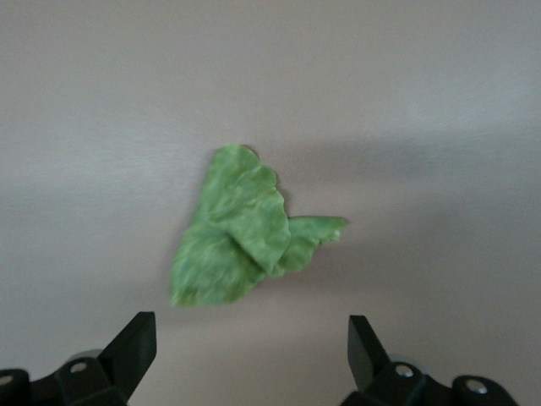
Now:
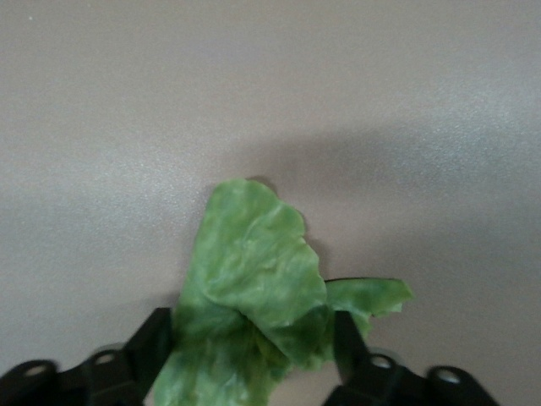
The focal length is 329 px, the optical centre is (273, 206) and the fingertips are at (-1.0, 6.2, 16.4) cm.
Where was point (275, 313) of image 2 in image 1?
[253, 234]
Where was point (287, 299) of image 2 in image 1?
[261, 226]
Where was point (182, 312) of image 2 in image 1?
[189, 233]
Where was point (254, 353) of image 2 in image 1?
[238, 259]
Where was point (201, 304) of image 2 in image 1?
[204, 227]
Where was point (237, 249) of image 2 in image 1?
[230, 191]
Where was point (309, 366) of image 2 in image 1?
[274, 272]
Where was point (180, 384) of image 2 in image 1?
[185, 280]
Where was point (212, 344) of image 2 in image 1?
[209, 254]
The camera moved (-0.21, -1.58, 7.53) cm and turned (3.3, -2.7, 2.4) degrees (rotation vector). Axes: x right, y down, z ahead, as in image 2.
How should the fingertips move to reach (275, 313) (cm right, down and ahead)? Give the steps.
Same point in image 1: (253, 234)
Lens distortion: small
Corrected for the turn = (253, 234) rotated by (-3.3, 2.7, -2.4) degrees = (270, 254)
Parallax in y = 254 - 313 = -59 px
Pixels from centre = 254 - 206 = 48 px
Depth = (focal length * move down - pixels from centre * move ahead) / parallax = (329 * (-1.58) - 48 * 7.53) / (-59) = (-519.82 - 361.44) / (-59) = -881.26 / (-59) = 14.9 cm
Right of the camera = (x - centre x) * depth / focal length = (275 - 273) * 14.9 / 329 = 0.1 cm
Down from the camera = (y - centre y) * depth / focal length = (313 - 206) * 14.9 / 329 = 4.8 cm
From the fingertips = (right, down, depth) - fingertips = (0.1, 4.8, 14.9) - (-1.0, 6.2, 16.4) = (1.1, -1.4, -1.5) cm
Between the fingers? maybe
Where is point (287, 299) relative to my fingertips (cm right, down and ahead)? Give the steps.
Same point in image 1: (261, 226)
Lens distortion: small
Corrected for the turn = (261, 226) rotated by (-3.3, 2.7, -2.4) degrees = (278, 245)
Parallax in y = 245 - 299 = -54 px
Pixels from centre = 245 - 206 = 39 px
Depth = (focal length * move down - pixels from centre * move ahead) / parallax = (329 * (-1.58) - 39 * 7.53) / (-54) = (-519.82 - 293.67) / (-54) = -813.49 / (-54) = 15.1 cm
Right of the camera = (x - centre x) * depth / focal length = (287 - 273) * 15.1 / 329 = 0.6 cm
Down from the camera = (y - centre y) * depth / focal length = (299 - 206) * 15.1 / 329 = 4.3 cm
From the fingertips = (right, down, depth) - fingertips = (0.6, 4.3, 15.1) - (-1.0, 6.2, 16.4) = (1.6, -1.9, -1.3) cm
Between the fingers? no
